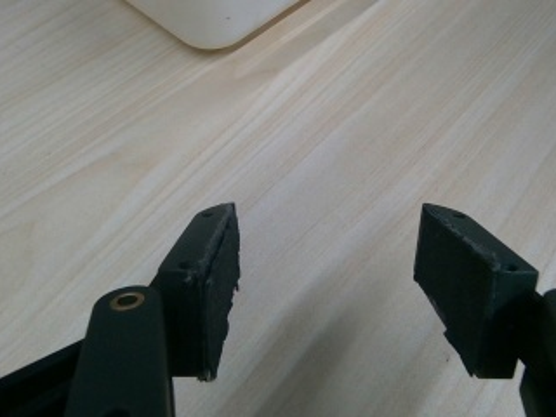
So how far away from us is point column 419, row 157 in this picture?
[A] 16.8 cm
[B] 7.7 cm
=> [A]
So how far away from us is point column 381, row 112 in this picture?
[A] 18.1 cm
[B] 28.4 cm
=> [A]
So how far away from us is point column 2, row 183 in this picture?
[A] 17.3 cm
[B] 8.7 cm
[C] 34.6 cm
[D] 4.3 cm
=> [A]
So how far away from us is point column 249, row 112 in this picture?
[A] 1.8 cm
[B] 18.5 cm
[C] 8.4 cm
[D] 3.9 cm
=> [B]
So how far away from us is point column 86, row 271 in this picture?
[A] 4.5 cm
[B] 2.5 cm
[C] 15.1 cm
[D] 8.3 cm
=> [C]
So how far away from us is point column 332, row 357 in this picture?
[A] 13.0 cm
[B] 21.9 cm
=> [A]
